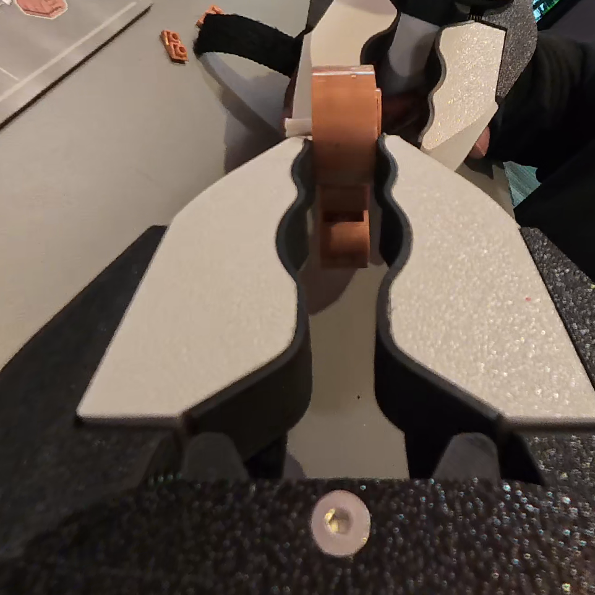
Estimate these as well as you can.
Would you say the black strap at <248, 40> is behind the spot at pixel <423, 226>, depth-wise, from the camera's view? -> yes
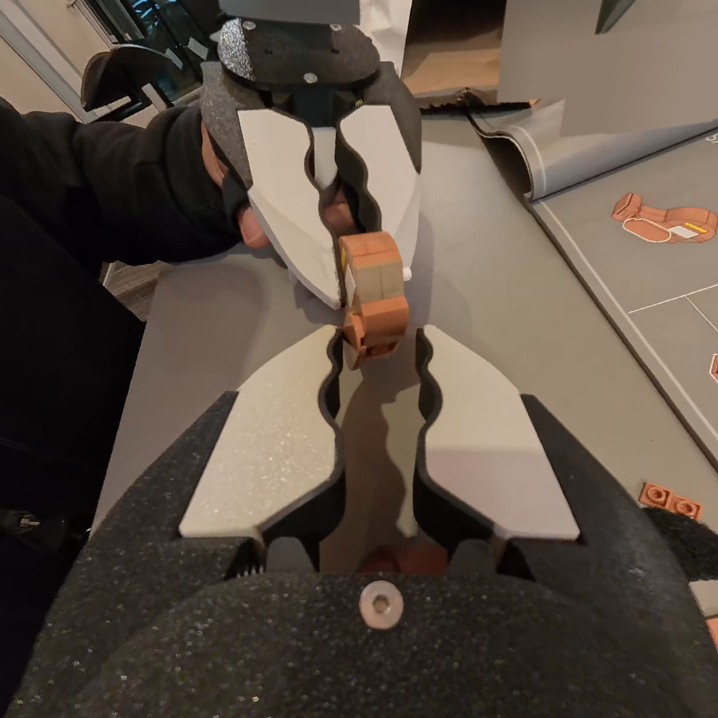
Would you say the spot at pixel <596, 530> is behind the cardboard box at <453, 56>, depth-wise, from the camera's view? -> no
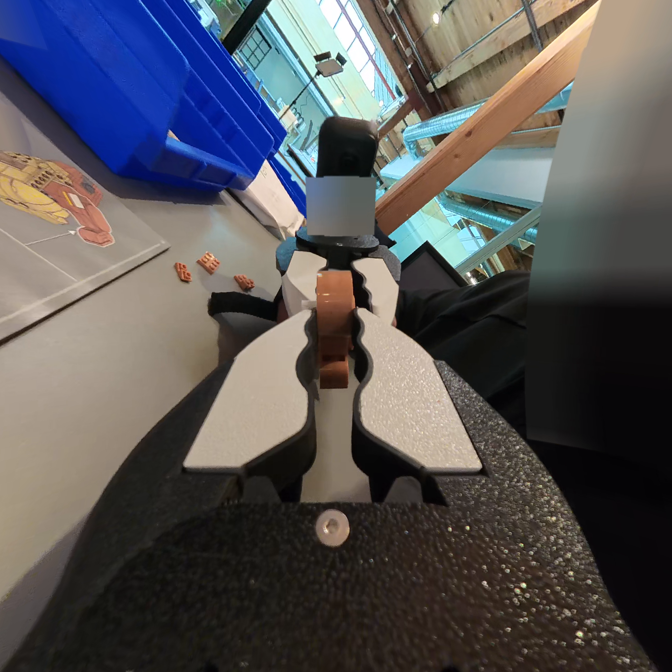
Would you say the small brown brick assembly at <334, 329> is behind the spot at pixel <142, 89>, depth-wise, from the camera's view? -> no
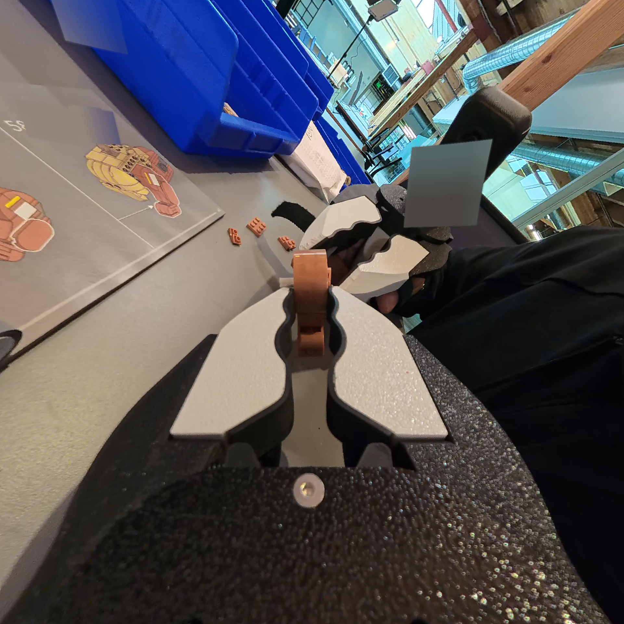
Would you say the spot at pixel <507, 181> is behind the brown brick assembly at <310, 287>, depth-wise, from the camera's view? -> yes
